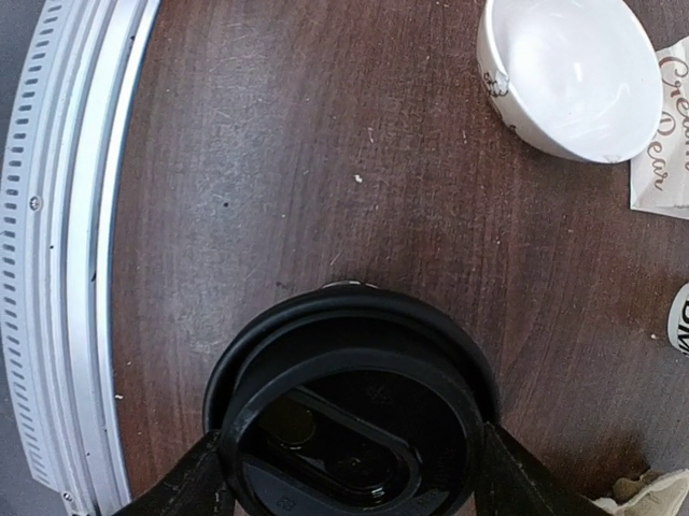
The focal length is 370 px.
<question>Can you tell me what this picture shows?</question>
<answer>It is a view looking down at a dark wood-patterned surface with a silver metal edge on the left, a round glossy black object like a cup lid at the bottom, a white bowl at the top right, and some paper and a partly visible white object on the right.</answer>
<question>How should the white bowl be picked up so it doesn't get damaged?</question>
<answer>Gently, with a light grip on its side.</answer>
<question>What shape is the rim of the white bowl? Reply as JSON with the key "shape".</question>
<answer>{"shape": "round"}</answer>
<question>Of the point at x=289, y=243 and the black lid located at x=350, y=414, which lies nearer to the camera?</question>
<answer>The black lid located at x=350, y=414.</answer>
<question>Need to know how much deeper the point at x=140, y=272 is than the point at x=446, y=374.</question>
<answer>126 mm.</answer>
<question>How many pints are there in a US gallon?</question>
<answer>There are 8 pints in a US gallon.</answer>
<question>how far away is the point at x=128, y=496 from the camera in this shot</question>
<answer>228 mm.</answer>
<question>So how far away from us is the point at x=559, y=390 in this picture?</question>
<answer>224 mm.</answer>
